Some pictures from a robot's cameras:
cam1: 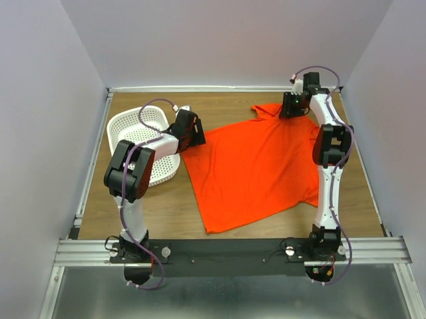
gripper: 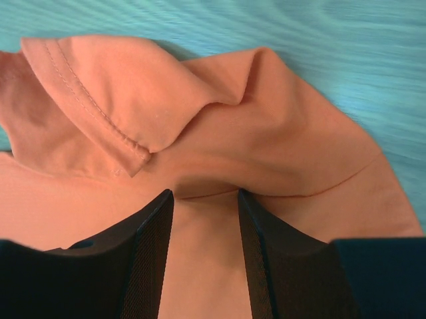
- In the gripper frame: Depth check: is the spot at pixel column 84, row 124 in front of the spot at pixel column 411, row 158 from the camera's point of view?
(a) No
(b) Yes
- a
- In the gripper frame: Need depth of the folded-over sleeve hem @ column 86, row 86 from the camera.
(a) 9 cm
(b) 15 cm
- b
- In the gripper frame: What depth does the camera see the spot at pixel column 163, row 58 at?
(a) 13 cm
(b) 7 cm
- a
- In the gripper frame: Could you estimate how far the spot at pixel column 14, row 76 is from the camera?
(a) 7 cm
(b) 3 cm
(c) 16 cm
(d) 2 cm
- c
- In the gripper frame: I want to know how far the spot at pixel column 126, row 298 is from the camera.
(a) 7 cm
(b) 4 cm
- a
